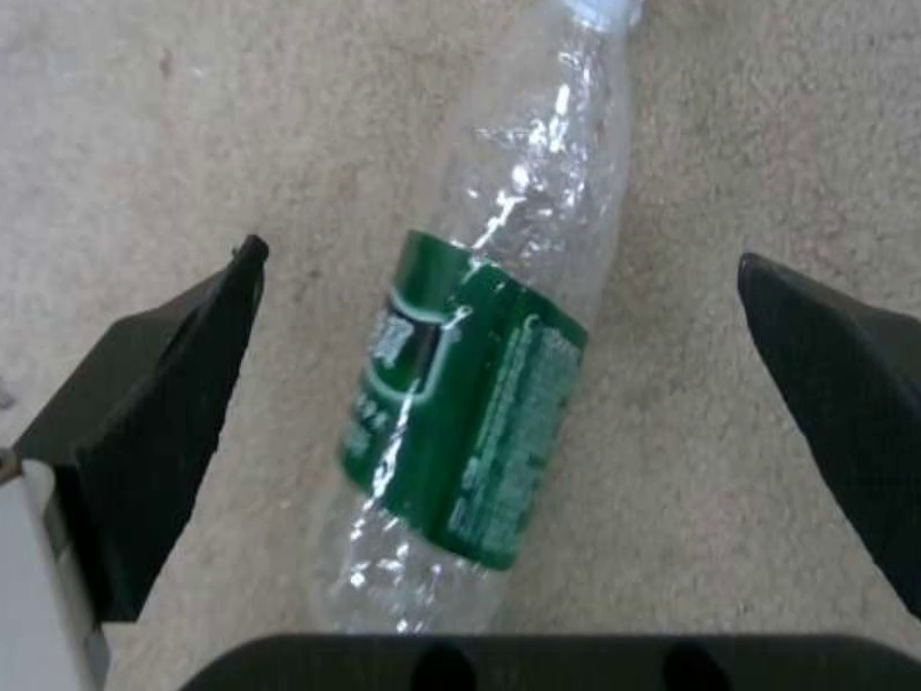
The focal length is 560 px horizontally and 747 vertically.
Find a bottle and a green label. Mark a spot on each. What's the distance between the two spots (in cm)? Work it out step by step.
Bottle: at (488, 310), depth ≈ 12.5 cm
Green label: at (473, 356), depth ≈ 12.5 cm
Gap across the image ≈ 0.8 cm
Depth gap = 12.5 − 12.5 = 0.0 cm
Distance = √(gap across the image² + depth gap²) = √(0.8² + 0.0²) = 0.8 cm
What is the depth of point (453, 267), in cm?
12.8
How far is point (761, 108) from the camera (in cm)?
16.2
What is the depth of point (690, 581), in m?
0.152
